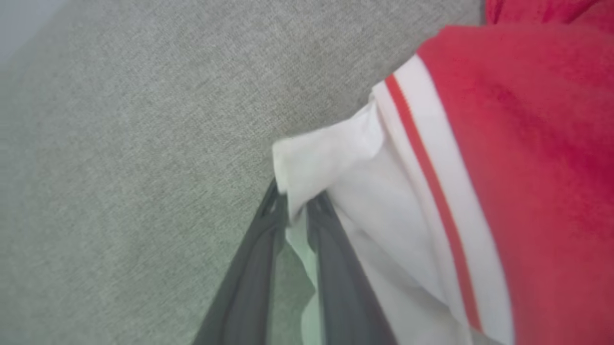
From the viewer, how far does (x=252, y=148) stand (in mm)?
110

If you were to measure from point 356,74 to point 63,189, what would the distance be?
0.557 feet

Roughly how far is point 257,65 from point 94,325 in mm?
158

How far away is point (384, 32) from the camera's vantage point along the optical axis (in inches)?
4.14

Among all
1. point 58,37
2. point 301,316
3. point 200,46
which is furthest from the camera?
point 58,37

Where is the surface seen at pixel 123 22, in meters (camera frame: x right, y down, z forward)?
(-0.109, -0.085, 0.135)

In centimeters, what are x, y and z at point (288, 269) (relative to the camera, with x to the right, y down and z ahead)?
(-0.8, 4.5, 10.3)

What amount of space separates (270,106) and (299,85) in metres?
0.017

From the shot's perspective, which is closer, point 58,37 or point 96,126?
point 96,126

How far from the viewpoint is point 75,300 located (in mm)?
118

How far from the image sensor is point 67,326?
0.118 m

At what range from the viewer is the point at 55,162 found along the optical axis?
130mm

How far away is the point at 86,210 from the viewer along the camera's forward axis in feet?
0.401

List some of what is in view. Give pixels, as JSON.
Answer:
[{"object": "white sleeve", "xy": [335, 163]}]

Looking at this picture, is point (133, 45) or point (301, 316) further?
point (133, 45)

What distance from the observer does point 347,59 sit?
107 mm

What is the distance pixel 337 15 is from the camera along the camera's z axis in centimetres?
11.0

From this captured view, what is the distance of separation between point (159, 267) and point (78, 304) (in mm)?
56
